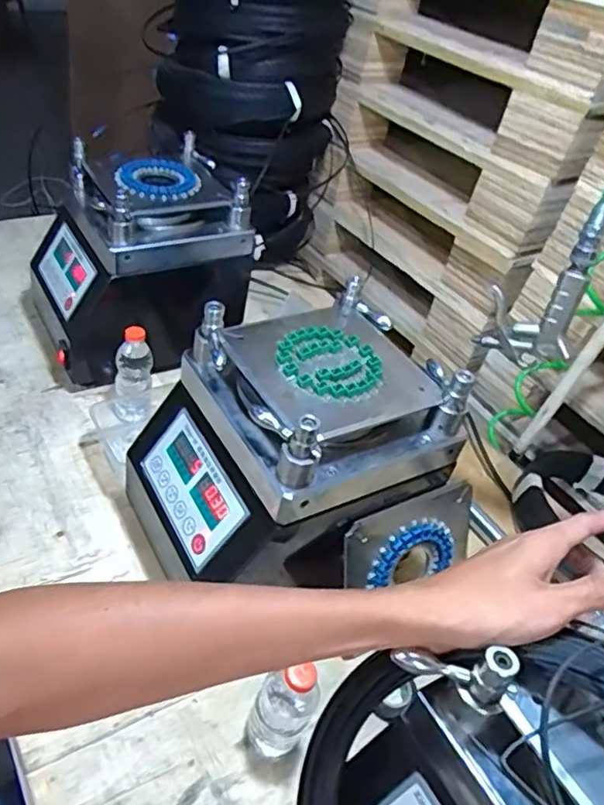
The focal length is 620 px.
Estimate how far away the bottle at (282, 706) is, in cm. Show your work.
Edges: (308, 662), (268, 760)
Actual span ≈ 9.7 cm
Span in the image = √((308 − 268)² + (760 − 662)²) = 106 px
Depth = focal length × actual span / span in the image = 620 × 9.7 / 106 = 56.7 cm
